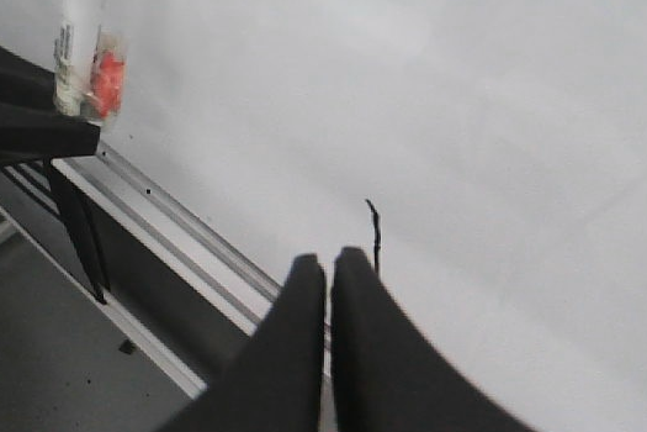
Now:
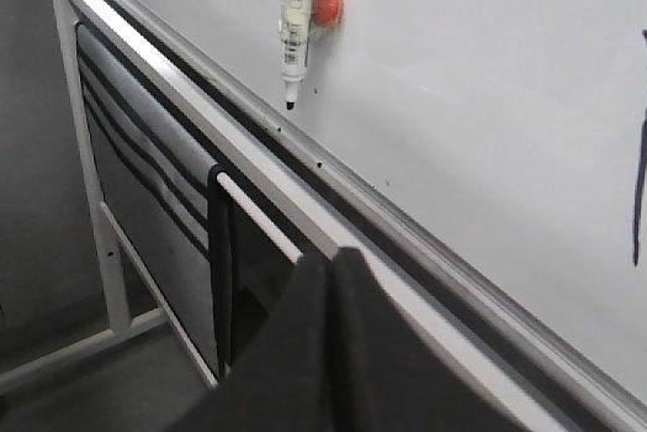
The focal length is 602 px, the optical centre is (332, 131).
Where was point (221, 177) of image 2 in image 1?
[55, 161]
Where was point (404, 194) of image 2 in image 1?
[224, 230]
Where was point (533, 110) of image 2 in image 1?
[305, 210]
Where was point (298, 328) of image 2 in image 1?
on the gripper
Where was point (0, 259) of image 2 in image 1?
out of view
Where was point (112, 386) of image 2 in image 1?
out of view
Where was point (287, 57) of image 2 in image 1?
hidden
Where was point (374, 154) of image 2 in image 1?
[193, 198]
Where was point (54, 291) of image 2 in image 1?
out of view
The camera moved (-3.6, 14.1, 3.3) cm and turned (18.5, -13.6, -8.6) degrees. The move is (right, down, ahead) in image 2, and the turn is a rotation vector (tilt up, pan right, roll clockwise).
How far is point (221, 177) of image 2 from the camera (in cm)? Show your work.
Match in image 1: (55, 161)
Lens distortion: small
Without the rotation = (55, 161) rotated by (-18.5, 13.6, 8.6) degrees = (188, 324)
Disparity in y = 324 - 177 = 147 px
Pixels from centre = 324 - 131 = 193 px
Depth = (focal length × move down - pixels from centre × move ahead) / disparity = (602 × 14.1 - 193 × 3.3) / 147 = (8488.2 - 636.9) / 147 = 7851.3 / 147 = 53.4 cm
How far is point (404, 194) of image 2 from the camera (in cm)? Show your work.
Match in image 1: (224, 230)
Lens distortion: small
Without the rotation = (224, 230) rotated by (-18.5, 13.6, 8.6) degrees = (334, 436)
Disparity in y = 436 - 194 = 242 px
Pixels from centre = 436 - 131 = 305 px
Depth = (focal length × move down - pixels from centre × move ahead) / disparity = (602 × 14.1 - 305 × 3.3) / 242 = (8488.2 - 1006.5) / 242 = 7481.7 / 242 = 30.9 cm
